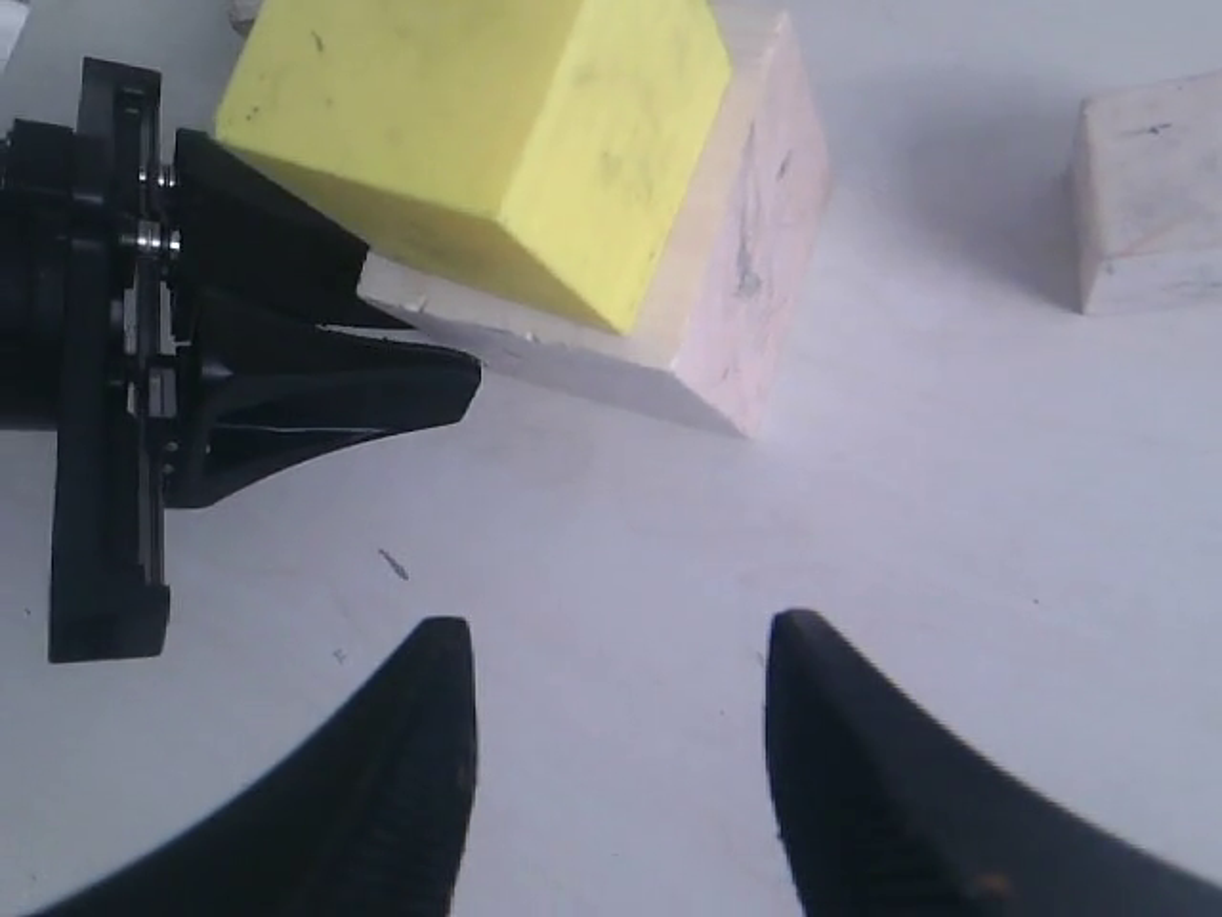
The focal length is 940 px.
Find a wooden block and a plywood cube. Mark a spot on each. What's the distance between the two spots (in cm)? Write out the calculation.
Wooden block: at (694, 363), depth ~ 19.3 cm
Plywood cube: at (1148, 153), depth ~ 20.1 cm
Gap in the image plane ~ 10.7 cm
Depth gap = 20.1 - 19.3 = 0.8 cm
Distance = sqrt(gap in the image plane**2 + depth gap**2) = sqrt(10.7**2 + 0.8**2) = 10.7 cm
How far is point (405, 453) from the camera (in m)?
0.30
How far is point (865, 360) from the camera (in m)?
0.25
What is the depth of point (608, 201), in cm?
16.0
